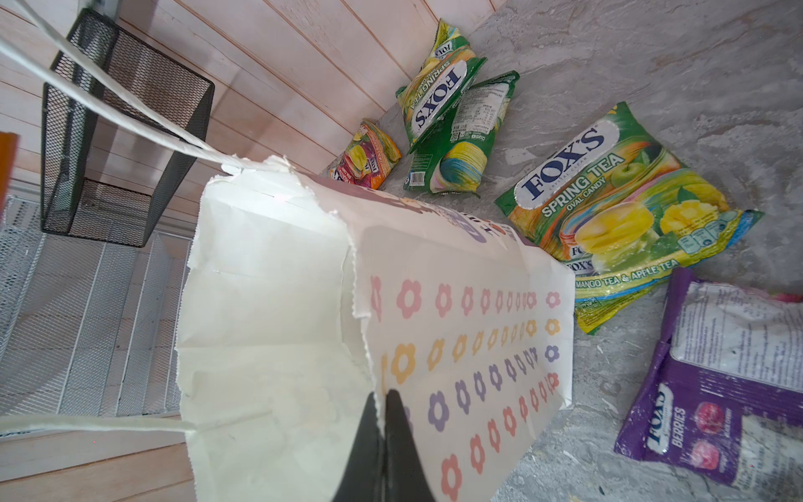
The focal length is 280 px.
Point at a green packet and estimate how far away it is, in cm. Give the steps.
Pixel: (612, 206)
Opposite edges: (579, 134), (671, 270)
Size in pixels = sqrt((671 - 579)^2 + (270 - 134)^2) = 164 px
True size: about 13.1 cm
Depth = focal length * true size / size in pixels = 280 * 13.1 / 164 = 22.4 cm
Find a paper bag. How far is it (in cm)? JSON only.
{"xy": [366, 321], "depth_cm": 8.2}
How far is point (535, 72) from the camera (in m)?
0.340
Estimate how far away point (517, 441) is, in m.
0.138
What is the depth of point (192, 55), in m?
0.404
